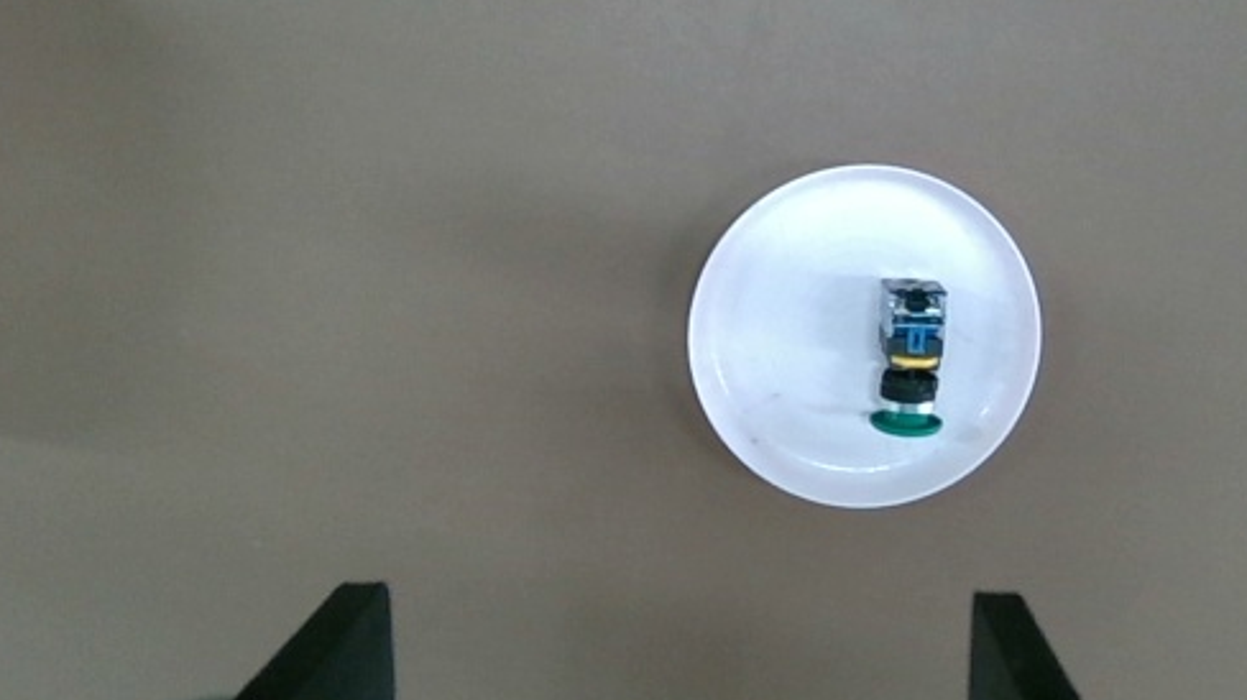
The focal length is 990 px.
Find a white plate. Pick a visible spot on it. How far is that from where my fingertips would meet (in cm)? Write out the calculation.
Where the fingertips would meet: pixel (689, 614), depth ≈ 16.4 cm
White plate: pixel (785, 302), depth ≈ 53.3 cm
Forward = object depth - fingertip depth = 53.3 - 16.4 = 36.9 cm
Right of the fingertips ≈ 2.7 cm
Down from the fingertips ≈ -3.4 cm
Distance = √(forward² + right² + down²) = √(36.9² + 2.7² + (-3.4)²) = 37.2 cm
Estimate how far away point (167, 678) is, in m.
0.575
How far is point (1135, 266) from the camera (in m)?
0.533
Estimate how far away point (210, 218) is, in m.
0.531
